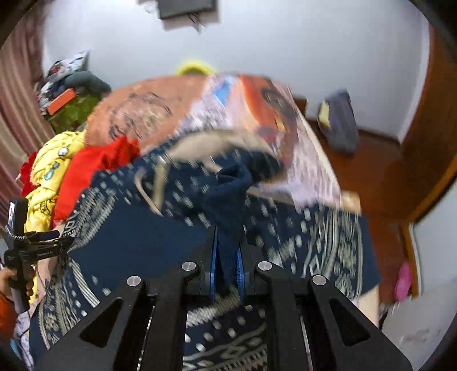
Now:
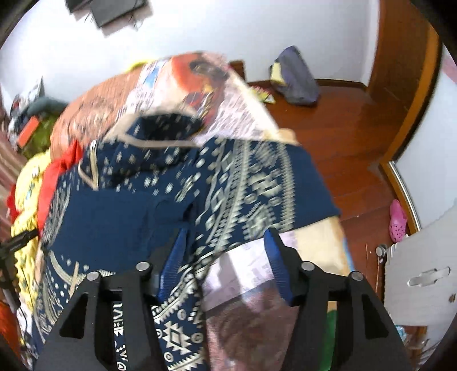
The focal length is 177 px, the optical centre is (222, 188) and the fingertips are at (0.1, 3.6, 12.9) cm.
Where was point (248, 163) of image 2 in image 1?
[337, 234]
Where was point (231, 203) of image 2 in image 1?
[324, 270]
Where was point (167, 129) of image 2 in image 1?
[255, 169]
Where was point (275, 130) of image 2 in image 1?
[348, 197]
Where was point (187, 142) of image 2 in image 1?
[281, 195]
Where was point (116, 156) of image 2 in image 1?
[201, 188]
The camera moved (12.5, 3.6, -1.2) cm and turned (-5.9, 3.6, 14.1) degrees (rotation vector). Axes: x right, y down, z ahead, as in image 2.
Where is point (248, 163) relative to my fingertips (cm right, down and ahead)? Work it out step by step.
In image 1: (337, 234)
Lens distortion: too large to triangulate
Estimated depth ≈ 23.7 cm
Right of the camera ≈ 3.4 cm
Down from the camera ≈ -3.5 cm
Offset = (right, down, depth) - fingertips = (3.4, -3.5, 23.7) - (0.1, 3.6, 12.9) = (3.3, -7.1, 10.8) cm
Between the fingers? no
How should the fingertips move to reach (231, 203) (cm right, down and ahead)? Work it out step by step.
In image 1: (324, 270)
Lens distortion: too large to triangulate
Estimated depth ≈ 20.5 cm
Right of the camera = (x - centre x) × depth / focal length = (231 - 222) × 20.5 / 177 = 1.0 cm
Down from the camera = (y - centre y) × depth / focal length = (203 - 188) × 20.5 / 177 = 1.7 cm
Offset = (right, down, depth) - fingertips = (1.0, 1.7, 20.5) - (0.1, 3.6, 12.9) = (0.9, -1.9, 7.6) cm
Between the fingers? no
